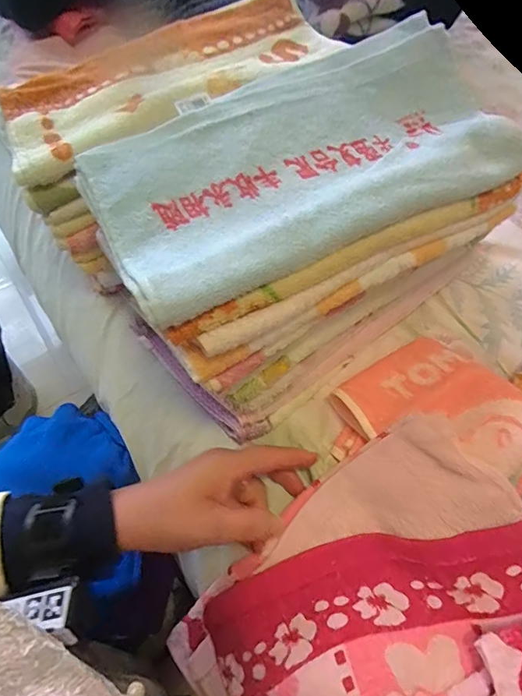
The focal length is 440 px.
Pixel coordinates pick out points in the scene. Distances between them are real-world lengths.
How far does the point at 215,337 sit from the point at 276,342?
54 millimetres

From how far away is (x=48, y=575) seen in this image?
29.9cm

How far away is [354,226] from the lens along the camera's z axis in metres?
0.295

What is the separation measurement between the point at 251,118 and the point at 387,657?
0.404 metres

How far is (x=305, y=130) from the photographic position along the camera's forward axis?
0.350m

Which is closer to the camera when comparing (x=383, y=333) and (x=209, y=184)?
(x=209, y=184)

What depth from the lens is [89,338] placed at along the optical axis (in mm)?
486

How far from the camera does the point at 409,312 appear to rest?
1.506 ft

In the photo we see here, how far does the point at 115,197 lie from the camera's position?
1.039ft

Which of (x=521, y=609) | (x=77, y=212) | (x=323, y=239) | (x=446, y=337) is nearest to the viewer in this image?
(x=323, y=239)

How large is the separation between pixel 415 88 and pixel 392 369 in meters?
0.246

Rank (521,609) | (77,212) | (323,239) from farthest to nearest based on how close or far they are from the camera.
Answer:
(77,212)
(521,609)
(323,239)

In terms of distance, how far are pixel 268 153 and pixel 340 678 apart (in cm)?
37.8

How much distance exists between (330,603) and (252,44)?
523mm

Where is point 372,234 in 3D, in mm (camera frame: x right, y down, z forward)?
(76, -79, 306)

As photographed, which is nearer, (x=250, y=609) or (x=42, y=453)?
(x=250, y=609)

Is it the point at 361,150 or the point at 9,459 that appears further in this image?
the point at 9,459

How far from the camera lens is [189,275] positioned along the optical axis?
0.888 ft

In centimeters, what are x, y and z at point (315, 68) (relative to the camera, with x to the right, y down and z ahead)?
(4.6, -24.1, 37.5)

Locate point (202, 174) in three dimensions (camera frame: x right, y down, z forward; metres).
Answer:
(-0.045, -0.132, 0.330)

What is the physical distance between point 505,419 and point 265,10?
1.544 ft

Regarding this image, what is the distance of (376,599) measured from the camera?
33.6 centimetres

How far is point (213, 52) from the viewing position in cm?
44.1
